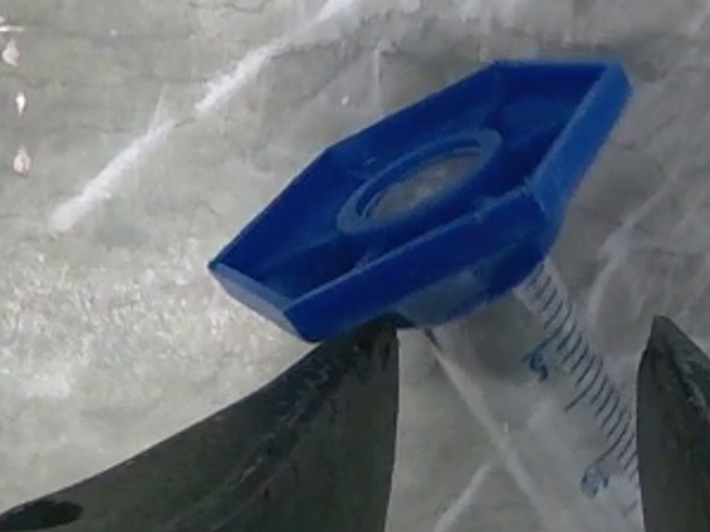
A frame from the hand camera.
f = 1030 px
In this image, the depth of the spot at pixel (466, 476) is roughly 176 millimetres.
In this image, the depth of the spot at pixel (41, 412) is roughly 179 millimetres.
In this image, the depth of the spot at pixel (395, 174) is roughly 141 millimetres.
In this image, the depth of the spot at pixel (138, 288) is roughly 169 millimetres.
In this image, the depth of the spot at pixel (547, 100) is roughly 136 millimetres.
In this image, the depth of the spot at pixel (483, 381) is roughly 156 millimetres.
